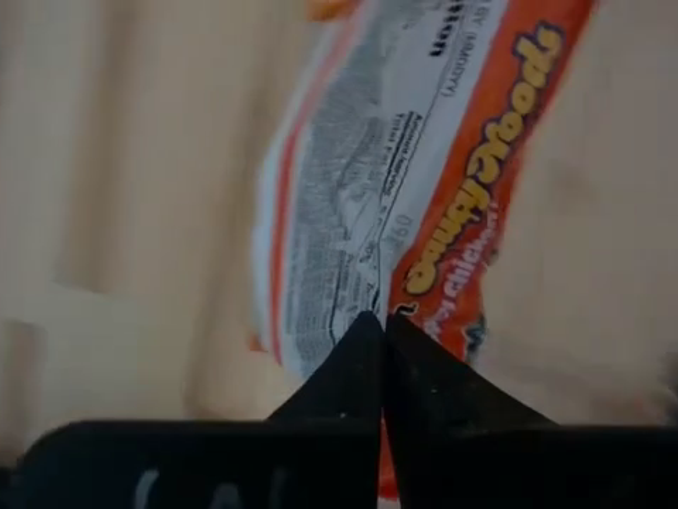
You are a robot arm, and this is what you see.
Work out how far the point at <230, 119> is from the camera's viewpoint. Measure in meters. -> 0.258 m
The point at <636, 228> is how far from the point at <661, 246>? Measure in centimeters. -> 2.2 cm
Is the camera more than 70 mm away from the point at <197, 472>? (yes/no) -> no
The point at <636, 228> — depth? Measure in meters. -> 0.279 m
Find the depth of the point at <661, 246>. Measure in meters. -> 0.282 m
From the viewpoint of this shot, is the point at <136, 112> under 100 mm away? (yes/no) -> no
